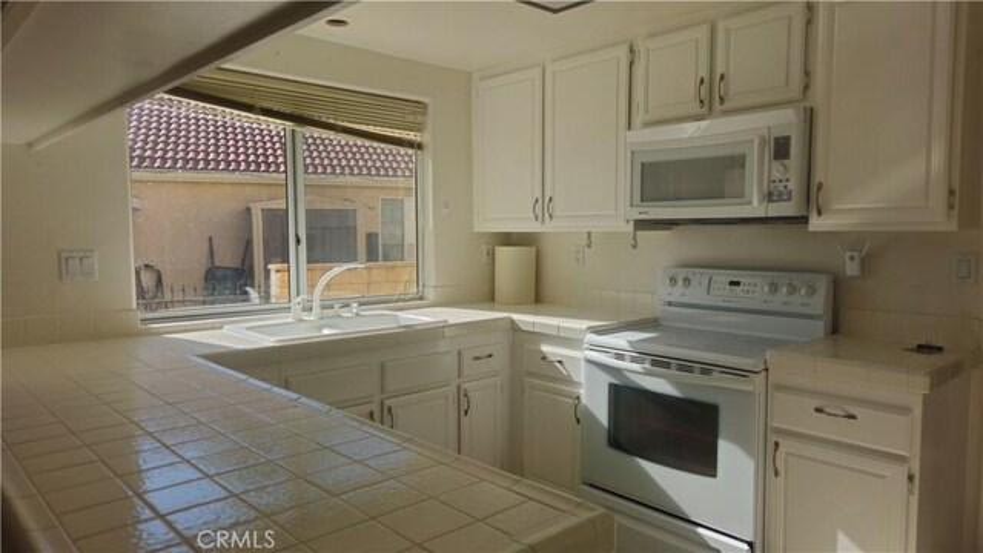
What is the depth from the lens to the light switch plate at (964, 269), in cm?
222.3
